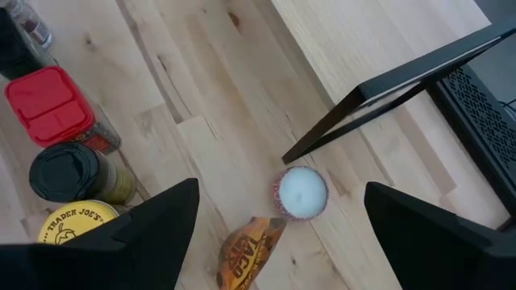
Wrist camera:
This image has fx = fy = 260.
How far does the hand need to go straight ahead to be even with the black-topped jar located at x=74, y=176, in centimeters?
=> Approx. 7 centimeters.
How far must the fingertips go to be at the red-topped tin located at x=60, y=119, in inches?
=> Approx. 8 inches.
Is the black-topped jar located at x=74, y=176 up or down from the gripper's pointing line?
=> Down.
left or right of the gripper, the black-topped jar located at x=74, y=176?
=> Left.
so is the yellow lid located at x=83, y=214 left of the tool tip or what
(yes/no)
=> Yes.
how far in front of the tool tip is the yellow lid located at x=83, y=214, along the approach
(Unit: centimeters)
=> Approx. 5 centimeters.
